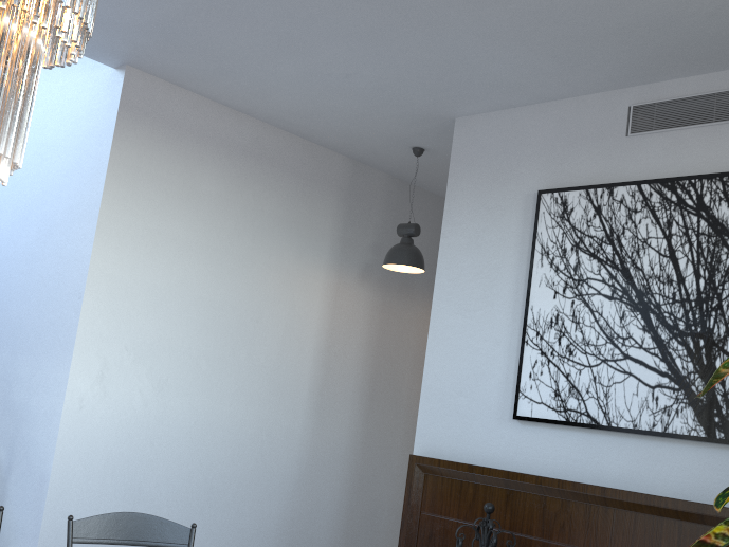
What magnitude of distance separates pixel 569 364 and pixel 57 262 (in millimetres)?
3145

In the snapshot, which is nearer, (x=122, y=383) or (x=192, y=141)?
(x=122, y=383)

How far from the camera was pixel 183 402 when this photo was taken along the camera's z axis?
5952 mm

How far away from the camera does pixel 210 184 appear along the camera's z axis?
613 cm

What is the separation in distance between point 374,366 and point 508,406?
7.08 ft

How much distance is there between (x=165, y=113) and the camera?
5.89 meters

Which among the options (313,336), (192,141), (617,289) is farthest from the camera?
(313,336)

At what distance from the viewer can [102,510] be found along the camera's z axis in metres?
5.52

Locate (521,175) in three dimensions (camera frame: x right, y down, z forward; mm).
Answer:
(896, -566, 5472)

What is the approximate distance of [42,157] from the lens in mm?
6245

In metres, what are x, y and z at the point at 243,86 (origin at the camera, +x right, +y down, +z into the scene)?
(-0.75, -1.17, 5.82)

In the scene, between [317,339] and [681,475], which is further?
[317,339]

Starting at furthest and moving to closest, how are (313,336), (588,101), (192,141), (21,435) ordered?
(313,336) > (192,141) > (21,435) > (588,101)

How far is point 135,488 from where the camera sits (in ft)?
18.7

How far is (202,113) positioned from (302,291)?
1.46 meters

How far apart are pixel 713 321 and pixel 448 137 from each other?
7.84 feet

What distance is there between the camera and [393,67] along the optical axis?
17.1ft

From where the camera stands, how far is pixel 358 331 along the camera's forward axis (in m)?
7.11

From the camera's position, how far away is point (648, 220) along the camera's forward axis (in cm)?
482

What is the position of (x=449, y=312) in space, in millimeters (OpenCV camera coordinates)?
(499, 232, 5618)

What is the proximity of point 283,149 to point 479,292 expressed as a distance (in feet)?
6.34

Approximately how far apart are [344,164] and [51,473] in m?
3.11

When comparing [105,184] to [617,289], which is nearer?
[617,289]
